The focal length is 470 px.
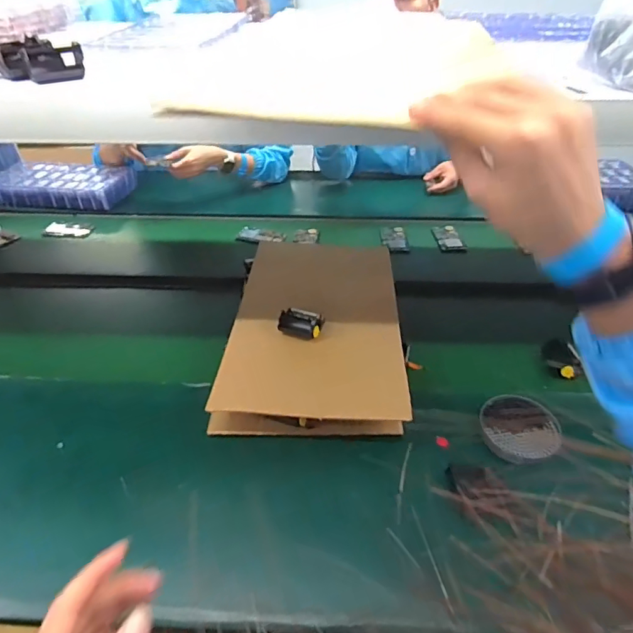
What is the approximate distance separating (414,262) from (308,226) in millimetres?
300

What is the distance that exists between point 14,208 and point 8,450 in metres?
0.86

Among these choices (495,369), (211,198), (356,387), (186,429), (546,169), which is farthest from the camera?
(211,198)

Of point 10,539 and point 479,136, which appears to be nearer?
point 479,136

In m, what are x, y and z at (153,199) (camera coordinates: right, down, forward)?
(-0.524, -0.376, 1.505)

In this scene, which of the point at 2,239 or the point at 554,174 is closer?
the point at 554,174

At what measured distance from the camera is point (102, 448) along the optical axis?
705 mm

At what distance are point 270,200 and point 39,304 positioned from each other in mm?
787

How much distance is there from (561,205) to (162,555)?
0.64 metres

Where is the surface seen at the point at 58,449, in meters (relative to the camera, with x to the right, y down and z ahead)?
(-0.388, 0.200, 0.703)

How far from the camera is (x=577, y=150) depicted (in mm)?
294

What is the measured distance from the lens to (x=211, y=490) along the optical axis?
0.68 m

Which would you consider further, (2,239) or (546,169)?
(2,239)

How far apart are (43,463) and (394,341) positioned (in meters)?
0.58

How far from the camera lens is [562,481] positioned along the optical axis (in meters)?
0.62

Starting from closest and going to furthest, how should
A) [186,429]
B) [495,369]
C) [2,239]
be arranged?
[186,429], [495,369], [2,239]

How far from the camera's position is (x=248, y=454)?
70.3 centimetres

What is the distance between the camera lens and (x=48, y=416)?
737 millimetres

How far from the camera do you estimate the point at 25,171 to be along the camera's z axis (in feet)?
4.63

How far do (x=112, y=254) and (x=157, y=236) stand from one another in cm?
12.3

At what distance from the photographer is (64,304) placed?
1110mm

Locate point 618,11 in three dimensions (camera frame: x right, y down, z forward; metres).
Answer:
(0.348, -0.351, 0.539)

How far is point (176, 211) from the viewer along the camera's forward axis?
1541 millimetres
